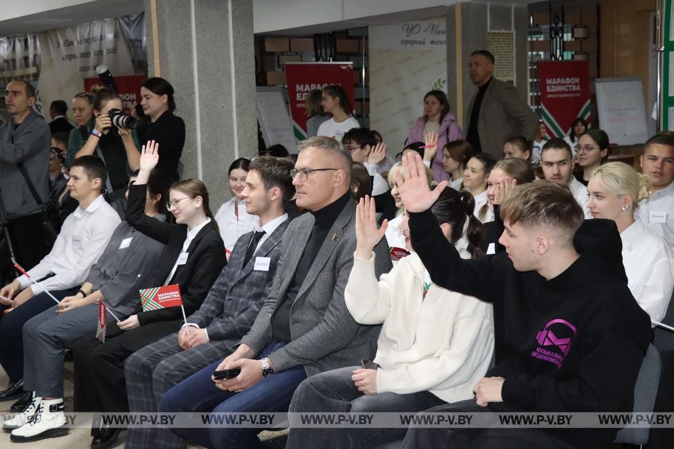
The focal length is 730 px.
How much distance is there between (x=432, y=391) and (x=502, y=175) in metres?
1.69

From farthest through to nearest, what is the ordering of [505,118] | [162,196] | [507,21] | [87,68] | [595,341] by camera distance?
[87,68], [507,21], [505,118], [162,196], [595,341]

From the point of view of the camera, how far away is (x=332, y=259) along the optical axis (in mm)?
2768

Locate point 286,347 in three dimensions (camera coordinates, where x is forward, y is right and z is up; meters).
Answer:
(2.72, -0.19, -0.46)

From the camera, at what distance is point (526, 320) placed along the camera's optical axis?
2115 millimetres

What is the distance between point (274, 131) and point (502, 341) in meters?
7.82

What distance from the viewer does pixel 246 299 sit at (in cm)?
321

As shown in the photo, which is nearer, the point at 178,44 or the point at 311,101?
the point at 178,44

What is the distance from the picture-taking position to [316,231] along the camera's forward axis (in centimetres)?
292

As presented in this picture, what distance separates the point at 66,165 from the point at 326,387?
4.12m

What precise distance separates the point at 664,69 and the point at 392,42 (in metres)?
5.35

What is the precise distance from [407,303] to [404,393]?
0.31m

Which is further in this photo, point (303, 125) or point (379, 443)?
point (303, 125)

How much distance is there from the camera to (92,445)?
345 centimetres

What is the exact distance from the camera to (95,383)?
3.44m

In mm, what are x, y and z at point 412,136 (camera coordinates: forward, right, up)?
(6648, 684, 802)

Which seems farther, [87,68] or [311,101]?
[87,68]

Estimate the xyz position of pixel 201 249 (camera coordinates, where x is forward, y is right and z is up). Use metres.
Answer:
(3.54, -0.66, -0.12)

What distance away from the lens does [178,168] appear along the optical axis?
207 inches

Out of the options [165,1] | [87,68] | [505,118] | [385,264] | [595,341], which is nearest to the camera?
[595,341]

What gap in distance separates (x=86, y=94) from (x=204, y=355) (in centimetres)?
372

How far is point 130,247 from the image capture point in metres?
3.85

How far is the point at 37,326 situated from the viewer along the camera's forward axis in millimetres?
3789
